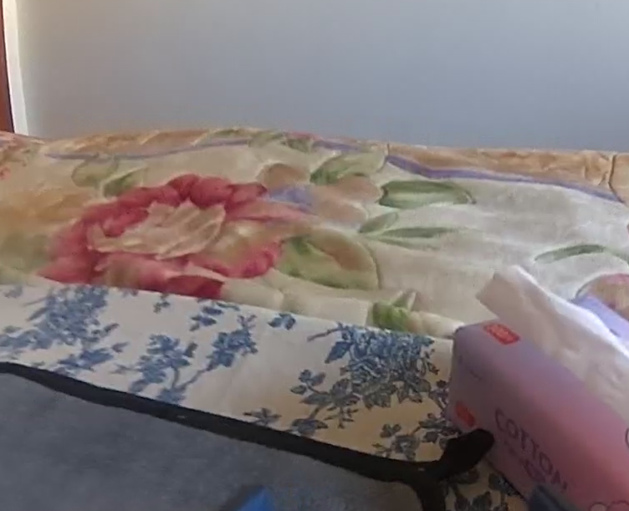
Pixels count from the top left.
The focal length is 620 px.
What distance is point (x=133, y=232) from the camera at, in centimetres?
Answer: 59.5 cm
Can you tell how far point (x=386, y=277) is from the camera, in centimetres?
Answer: 48.9 cm
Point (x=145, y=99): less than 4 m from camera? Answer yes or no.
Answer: Yes
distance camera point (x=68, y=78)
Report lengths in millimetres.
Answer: 1756 mm
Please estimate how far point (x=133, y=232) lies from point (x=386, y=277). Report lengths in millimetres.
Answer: 261 mm
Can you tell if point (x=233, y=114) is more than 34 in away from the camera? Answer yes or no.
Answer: Yes
